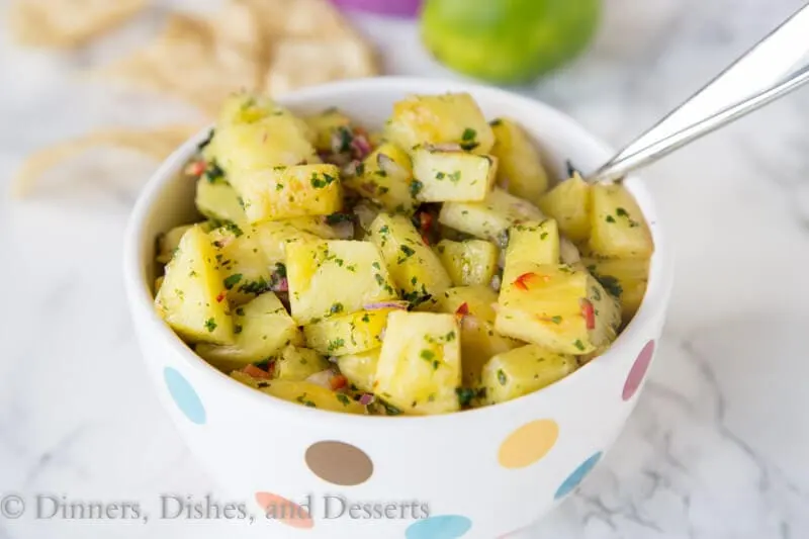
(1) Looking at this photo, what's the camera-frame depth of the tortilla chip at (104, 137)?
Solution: approx. 48.3 centimeters
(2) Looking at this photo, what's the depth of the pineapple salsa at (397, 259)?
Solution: approx. 34.1 centimeters
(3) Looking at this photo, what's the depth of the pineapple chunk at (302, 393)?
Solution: approx. 31.9 centimeters
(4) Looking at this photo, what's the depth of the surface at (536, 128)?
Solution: approx. 39.2 centimeters
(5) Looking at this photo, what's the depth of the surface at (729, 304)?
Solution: approx. 43.6 centimeters
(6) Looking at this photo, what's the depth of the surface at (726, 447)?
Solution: approx. 39.2 centimeters
